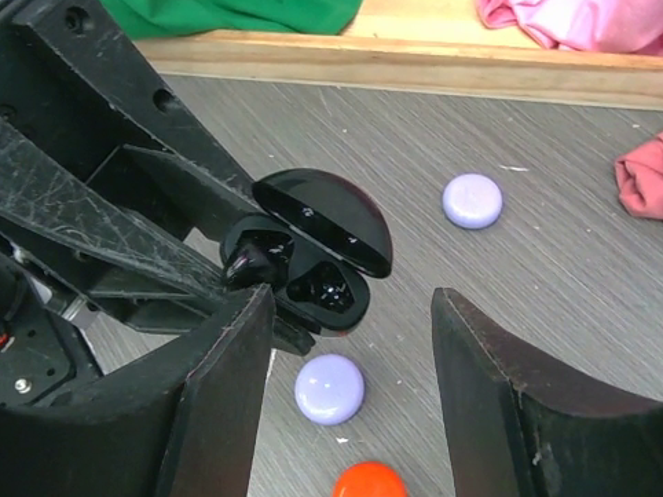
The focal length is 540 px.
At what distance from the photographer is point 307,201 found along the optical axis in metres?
0.15

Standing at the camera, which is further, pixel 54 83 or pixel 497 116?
pixel 497 116

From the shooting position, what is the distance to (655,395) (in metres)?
0.37

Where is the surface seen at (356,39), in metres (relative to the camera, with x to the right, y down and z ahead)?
(0.024, -0.193, 0.492)

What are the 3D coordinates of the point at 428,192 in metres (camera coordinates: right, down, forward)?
(0.085, -0.049, 0.466)

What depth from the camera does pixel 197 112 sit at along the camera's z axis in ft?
1.77

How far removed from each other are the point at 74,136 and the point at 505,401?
15.7 cm

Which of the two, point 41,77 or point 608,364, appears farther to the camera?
point 608,364

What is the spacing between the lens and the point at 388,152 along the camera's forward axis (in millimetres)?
491

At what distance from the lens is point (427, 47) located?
476 millimetres

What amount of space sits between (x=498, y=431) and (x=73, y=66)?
0.15 meters

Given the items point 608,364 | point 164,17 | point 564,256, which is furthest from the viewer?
point 164,17

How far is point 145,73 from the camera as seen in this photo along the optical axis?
0.551 ft

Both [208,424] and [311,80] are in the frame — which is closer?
[208,424]

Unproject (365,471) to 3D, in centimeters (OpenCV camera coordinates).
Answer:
(2.2, 14.6, 35.6)

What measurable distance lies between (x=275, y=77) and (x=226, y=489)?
19.28 inches

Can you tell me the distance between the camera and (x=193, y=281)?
16.1cm

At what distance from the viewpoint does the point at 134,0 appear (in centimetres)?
45.8

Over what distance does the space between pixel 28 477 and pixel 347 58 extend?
0.49 metres

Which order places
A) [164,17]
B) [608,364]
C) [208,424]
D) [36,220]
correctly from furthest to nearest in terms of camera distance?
[164,17], [608,364], [36,220], [208,424]

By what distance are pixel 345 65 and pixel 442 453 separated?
347 millimetres

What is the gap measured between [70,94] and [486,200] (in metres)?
0.34

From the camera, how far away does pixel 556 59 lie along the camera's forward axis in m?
0.45
